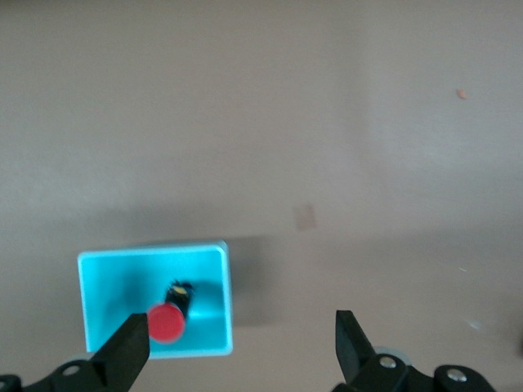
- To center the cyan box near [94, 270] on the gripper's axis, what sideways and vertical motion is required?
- Left by 16.3 cm and down by 2.4 cm
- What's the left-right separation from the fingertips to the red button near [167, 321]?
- Left by 8.0 cm
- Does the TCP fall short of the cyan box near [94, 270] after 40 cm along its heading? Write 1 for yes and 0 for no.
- 0
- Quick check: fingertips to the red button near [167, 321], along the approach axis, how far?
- 12.6 cm
